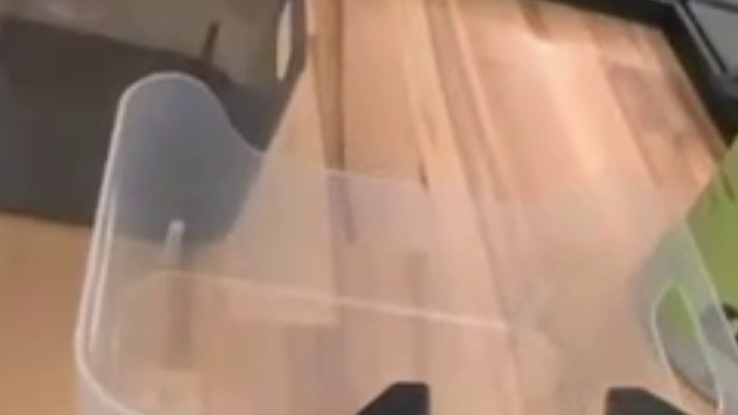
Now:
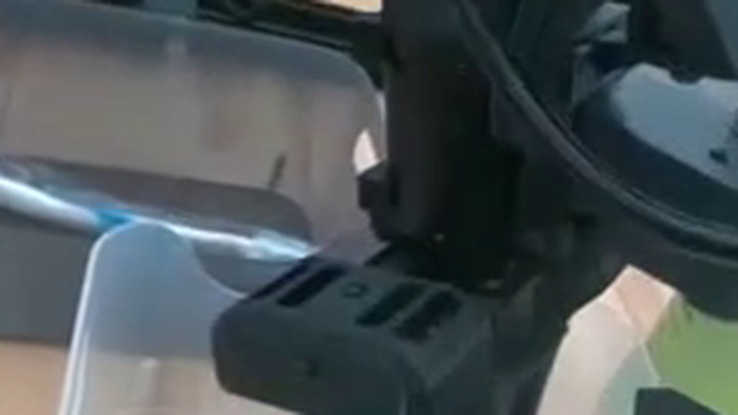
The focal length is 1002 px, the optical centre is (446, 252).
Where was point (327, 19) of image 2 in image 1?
out of view
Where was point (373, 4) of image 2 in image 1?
out of view
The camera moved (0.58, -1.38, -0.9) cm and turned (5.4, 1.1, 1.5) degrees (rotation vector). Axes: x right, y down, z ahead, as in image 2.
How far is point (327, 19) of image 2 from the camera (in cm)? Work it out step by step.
In image 1: out of view, so can't triangulate
Depth by eye ≈ 66.5 cm
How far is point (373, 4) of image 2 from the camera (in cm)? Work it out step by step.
In image 1: out of view, so can't triangulate
Depth by eye ≈ 73.7 cm
